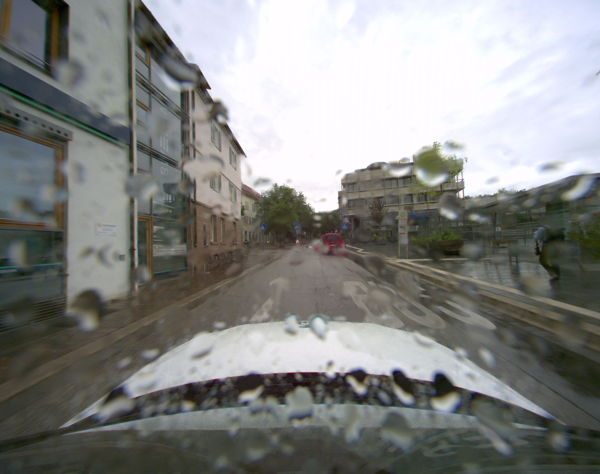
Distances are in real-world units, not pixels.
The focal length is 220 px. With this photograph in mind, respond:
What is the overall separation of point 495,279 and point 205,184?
12.3 m

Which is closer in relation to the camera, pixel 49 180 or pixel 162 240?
pixel 49 180

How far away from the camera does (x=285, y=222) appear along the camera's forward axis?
3327 centimetres

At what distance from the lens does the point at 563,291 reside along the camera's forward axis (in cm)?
539

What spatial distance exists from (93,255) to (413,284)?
8742 mm

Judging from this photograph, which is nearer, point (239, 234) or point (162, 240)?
point (162, 240)

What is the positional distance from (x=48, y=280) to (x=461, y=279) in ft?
33.4

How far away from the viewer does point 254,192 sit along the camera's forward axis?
58.2 m

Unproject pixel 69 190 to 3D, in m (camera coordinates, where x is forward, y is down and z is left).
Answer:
(4.82, -0.95, 5.04)

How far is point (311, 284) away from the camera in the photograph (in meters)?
7.33

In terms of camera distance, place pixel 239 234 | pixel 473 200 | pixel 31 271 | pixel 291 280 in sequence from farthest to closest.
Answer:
pixel 473 200 > pixel 239 234 > pixel 291 280 > pixel 31 271

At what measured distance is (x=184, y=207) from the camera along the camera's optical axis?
31.7ft

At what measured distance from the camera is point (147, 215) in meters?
7.54

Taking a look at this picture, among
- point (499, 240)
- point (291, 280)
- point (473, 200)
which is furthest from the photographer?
point (473, 200)

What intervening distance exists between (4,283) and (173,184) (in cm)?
619

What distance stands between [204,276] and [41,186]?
236 inches

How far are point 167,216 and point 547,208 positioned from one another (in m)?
16.5

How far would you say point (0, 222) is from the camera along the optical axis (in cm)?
383

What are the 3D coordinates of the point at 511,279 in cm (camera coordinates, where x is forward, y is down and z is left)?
(621, 121, -573)

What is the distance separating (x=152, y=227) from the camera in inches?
306

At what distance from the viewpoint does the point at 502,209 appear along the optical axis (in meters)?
12.3

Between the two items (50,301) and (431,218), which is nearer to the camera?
(50,301)

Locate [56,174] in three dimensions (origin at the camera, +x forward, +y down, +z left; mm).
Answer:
(4901, -1321, 5414)
